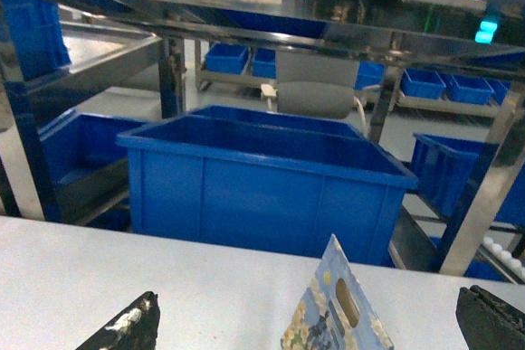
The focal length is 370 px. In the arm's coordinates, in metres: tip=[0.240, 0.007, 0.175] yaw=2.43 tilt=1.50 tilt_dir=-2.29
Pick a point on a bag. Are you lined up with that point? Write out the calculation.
Bag: at (337, 349)
Spot straight below the gripper: below the picture
Gap right in the picture: about 0.053 m
Gap up in the picture: about 0.117 m
Picture right, in the arm's axes = (cos(yaw), sin(yaw)) = (cos(2.43), sin(2.43)) = (-0.757, 0.653)
Picture up, in the arm's axes = (-sin(yaw), cos(yaw)) = (-0.653, -0.757)
Move = gap right * picture right + gap up * picture up = 0.053 * (-0.757, 0.653) + 0.117 * (-0.653, -0.757) = (-0.117, -0.054) m
New position = tip + move = (0.240, 0.007) + (-0.117, -0.054) = (0.123, -0.047) m
Distance to move = sqrt((-0.117)^2 + (-0.054)^2) = 0.129 m
Lined up (within 0.02 m)? 0.129 >= 0.02, so no
